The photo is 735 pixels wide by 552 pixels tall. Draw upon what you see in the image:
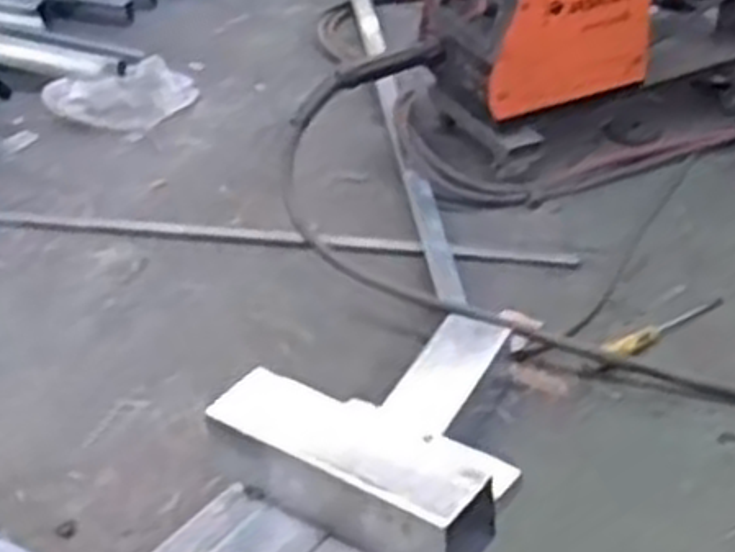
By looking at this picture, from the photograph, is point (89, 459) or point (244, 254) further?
point (244, 254)

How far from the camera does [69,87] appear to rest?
6.155 ft

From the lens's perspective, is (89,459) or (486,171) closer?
(89,459)

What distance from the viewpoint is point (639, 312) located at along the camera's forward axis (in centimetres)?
143.5

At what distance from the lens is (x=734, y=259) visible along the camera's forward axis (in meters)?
1.483

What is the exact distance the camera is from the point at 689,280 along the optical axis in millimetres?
1462

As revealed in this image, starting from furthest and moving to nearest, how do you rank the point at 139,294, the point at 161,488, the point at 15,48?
the point at 15,48 → the point at 139,294 → the point at 161,488

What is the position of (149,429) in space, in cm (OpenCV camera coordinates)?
(-23.3, 16.6, 133.7)

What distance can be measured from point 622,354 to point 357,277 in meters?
0.329

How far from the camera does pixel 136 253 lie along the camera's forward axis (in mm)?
1609

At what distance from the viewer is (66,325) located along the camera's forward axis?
149.8 cm

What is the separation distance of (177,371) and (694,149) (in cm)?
78.8

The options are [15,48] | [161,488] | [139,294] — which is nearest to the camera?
[161,488]

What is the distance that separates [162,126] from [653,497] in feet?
3.226

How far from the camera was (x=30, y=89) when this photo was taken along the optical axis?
6.132ft

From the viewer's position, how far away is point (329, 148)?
6.043 feet

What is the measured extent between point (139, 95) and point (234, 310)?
576mm

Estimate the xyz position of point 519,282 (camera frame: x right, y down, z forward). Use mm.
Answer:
(195, 8, 1527)

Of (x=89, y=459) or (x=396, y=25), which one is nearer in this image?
(x=89, y=459)

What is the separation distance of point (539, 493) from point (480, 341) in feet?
0.667

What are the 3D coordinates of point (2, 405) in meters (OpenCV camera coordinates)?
(-0.401, 0.142, 1.377)

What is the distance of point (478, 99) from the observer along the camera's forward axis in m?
1.619
